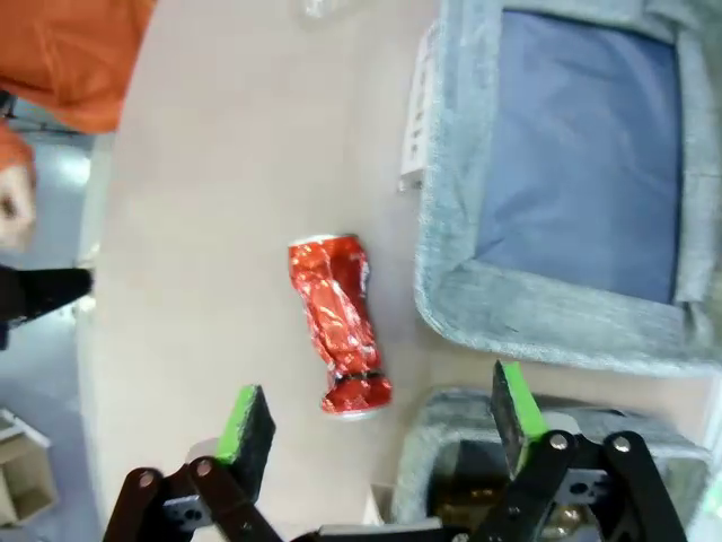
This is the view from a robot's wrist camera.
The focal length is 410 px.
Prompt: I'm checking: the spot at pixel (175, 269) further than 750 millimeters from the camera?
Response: No

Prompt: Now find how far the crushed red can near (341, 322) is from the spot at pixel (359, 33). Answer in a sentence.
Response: It comes to 239 millimeters.

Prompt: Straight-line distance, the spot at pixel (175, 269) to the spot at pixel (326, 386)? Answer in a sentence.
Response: That's roughly 170 millimeters.

